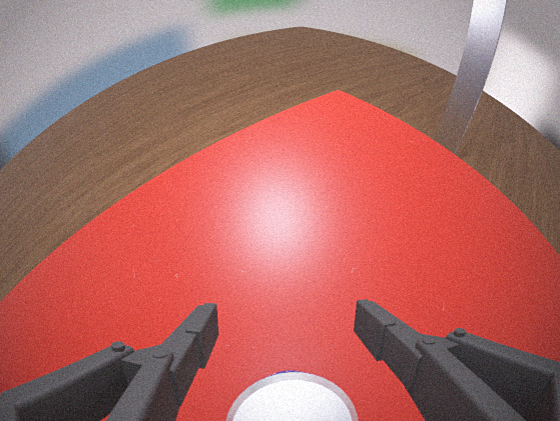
**Question:** What's the approach-axis offset to point (158, 198) from the fingertips?
A. 23.4 cm
B. 16.3 cm
**Answer:** A

**Question:** How far should the hand move laterally to line up with point (257, 309)?
A. right 2.0 cm
B. left 2.0 cm
**Answer:** B

**Question:** side-to-side offset of point (158, 198) from fingertips
A. left 17.8 cm
B. right 17.8 cm
**Answer:** A

